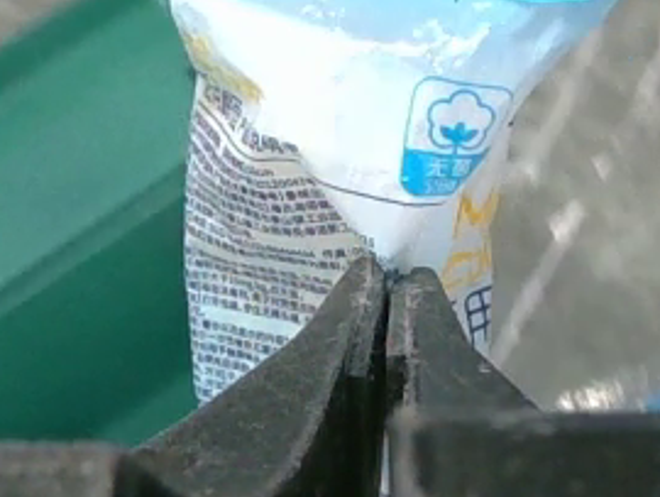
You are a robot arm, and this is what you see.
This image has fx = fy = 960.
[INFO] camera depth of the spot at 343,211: 13.9 centimetres.
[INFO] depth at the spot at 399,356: 10.4 centimetres.
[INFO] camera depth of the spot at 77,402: 44.1 centimetres.
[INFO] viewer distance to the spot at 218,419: 8.9 centimetres.
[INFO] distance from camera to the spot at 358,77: 13.0 centimetres.
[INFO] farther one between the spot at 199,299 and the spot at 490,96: The spot at 199,299.
